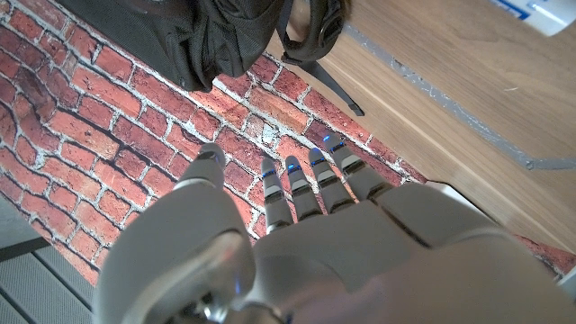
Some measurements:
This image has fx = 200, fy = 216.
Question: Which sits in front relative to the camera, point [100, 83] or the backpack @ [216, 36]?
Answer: the backpack @ [216, 36]

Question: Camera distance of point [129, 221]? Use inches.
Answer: about 23.4 inches

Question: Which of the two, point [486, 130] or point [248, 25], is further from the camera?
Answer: point [486, 130]

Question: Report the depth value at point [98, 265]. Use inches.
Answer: about 23.5 inches

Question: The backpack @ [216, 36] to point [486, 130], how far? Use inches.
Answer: about 12.6 inches

